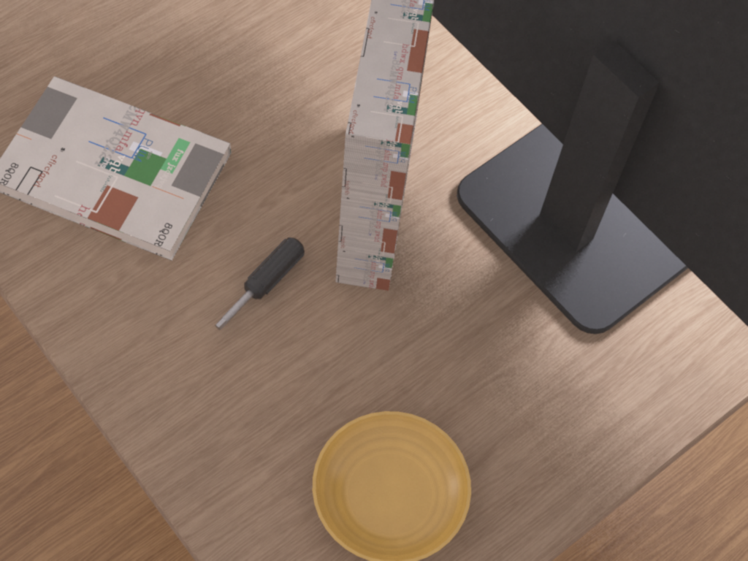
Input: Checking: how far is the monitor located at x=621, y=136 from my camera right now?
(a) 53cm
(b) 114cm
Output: b
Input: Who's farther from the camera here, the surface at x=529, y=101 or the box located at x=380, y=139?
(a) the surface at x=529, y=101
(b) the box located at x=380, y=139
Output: a
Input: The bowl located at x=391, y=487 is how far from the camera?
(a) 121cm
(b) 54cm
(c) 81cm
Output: a
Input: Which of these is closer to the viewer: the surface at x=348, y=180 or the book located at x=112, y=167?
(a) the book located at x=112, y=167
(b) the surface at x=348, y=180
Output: b
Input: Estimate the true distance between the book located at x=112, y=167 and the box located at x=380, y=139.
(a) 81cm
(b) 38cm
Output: b
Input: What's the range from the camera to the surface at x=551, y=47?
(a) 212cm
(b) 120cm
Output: b
